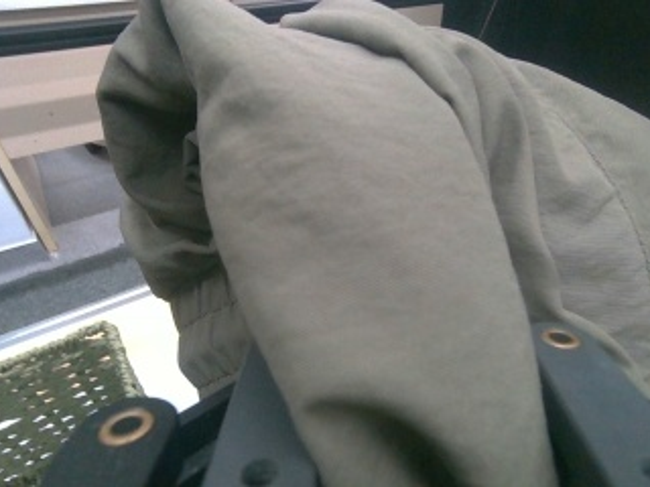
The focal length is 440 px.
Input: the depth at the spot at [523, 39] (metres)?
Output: roughly 1.347 metres
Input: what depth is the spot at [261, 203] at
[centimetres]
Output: roughly 7.0 centimetres
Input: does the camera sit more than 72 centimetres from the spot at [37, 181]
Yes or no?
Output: yes
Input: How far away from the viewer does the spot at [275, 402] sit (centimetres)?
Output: roughly 6.8 centimetres
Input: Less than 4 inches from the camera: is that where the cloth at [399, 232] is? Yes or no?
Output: yes
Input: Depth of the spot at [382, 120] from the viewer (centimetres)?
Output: roughly 7.4 centimetres
